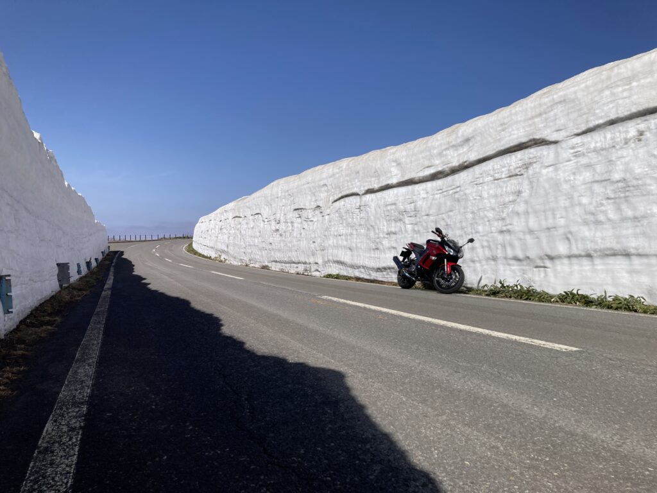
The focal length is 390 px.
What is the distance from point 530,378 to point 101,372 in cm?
372

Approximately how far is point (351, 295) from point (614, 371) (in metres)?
5.52

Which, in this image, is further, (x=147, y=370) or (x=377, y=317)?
(x=377, y=317)

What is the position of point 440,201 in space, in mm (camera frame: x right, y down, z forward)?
(3302, -1315, 11391)

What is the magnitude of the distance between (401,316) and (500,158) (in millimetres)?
6124

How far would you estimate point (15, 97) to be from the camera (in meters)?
8.09

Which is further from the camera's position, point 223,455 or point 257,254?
point 257,254

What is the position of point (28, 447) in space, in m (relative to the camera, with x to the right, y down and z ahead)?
(-1.78, 1.19, 2.29)

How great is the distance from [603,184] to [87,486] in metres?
8.77

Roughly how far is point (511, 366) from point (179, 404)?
2699 mm

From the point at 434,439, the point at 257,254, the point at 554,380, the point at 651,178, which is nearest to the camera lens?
the point at 434,439

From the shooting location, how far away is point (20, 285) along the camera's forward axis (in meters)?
6.20

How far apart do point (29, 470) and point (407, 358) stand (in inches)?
112

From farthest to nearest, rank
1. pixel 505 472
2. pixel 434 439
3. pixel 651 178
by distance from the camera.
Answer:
pixel 651 178 > pixel 434 439 > pixel 505 472

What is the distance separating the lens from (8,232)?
20.1 ft

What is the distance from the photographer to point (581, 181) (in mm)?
7730

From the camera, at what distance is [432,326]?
16.2 feet

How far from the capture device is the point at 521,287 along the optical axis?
330 inches

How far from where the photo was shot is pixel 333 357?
3797 millimetres

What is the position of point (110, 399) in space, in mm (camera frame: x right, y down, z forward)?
(-1653, 1161, 2932)

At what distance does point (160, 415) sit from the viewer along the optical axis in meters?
2.63

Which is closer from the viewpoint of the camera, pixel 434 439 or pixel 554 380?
pixel 434 439

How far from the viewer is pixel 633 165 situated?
6.95 m
